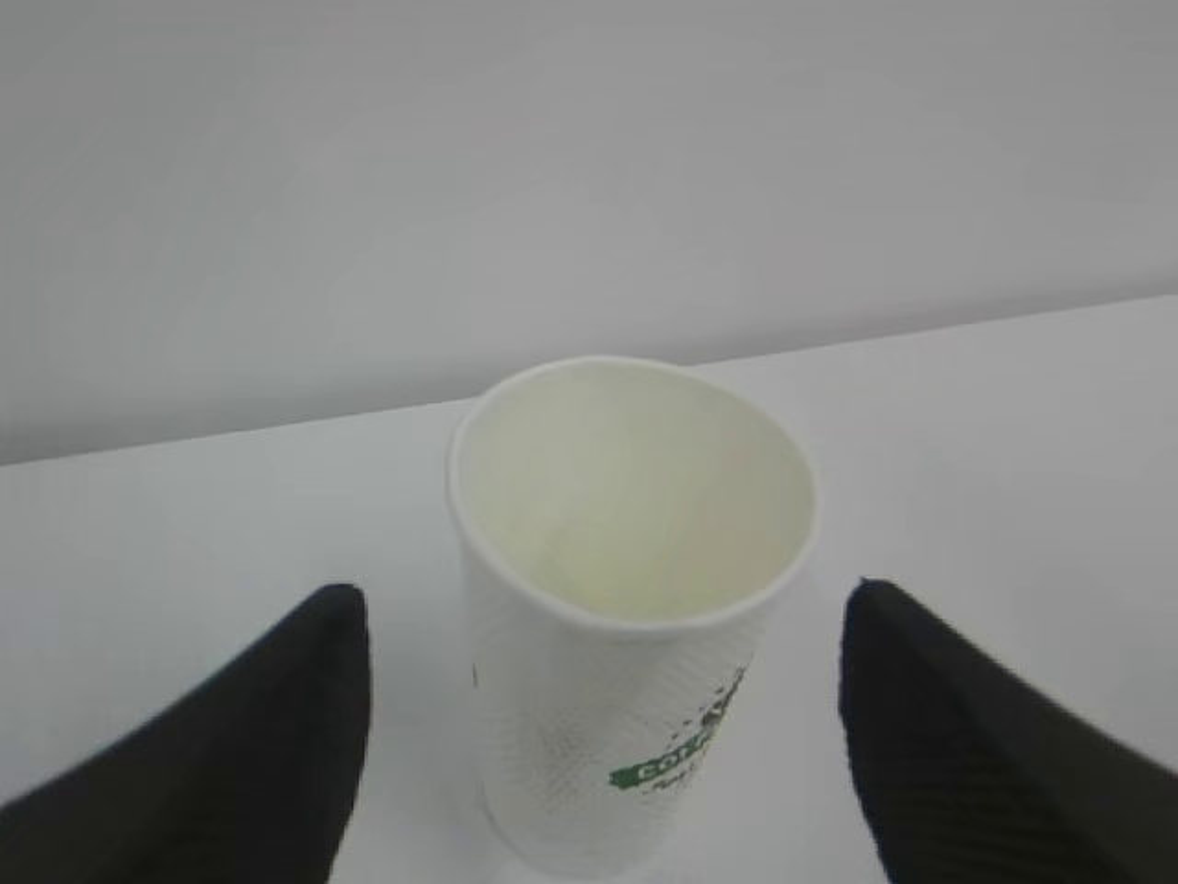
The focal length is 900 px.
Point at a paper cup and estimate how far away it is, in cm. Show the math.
Pixel: (635, 507)
Opposite edges: (484, 782), (693, 375)
Apparent size = √((693 − 484)² + (782 − 375)²) = 458 px
Real size ≈ 11.9 cm
Distance from the camera = focal length × real size / apparent size = 900 × 11.9 / 458 = 23.4 cm
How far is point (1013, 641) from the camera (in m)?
0.327
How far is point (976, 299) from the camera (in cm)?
53.4
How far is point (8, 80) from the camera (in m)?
0.284
